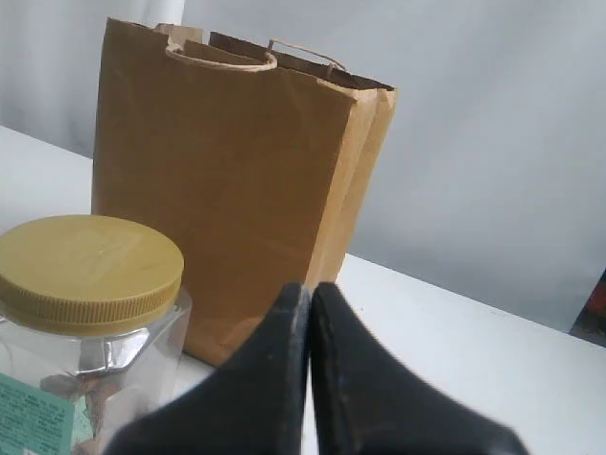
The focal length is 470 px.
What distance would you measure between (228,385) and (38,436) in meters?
0.23

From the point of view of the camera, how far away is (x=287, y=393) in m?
0.07

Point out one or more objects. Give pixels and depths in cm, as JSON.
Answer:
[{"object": "bag", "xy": [227, 179], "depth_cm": 36.8}, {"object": "jar", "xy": [84, 315], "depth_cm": 22.0}]

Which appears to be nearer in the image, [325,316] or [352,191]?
[325,316]

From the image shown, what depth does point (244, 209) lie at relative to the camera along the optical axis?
371 millimetres

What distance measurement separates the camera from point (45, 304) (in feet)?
0.71

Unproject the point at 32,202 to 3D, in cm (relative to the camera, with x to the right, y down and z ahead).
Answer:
(-35.7, -3.4, 62.9)

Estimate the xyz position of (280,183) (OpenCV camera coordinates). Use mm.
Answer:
(-17, -33, 356)

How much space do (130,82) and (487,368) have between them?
481mm

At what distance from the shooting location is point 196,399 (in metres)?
0.07

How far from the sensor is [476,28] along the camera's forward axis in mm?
681

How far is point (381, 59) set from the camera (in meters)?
0.73

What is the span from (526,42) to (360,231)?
378 mm

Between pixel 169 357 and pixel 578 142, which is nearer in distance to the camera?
pixel 169 357

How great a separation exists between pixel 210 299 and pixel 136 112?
0.17 metres

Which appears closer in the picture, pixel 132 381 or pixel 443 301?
pixel 132 381

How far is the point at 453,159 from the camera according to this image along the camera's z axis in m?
0.74

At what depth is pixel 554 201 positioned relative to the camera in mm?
711
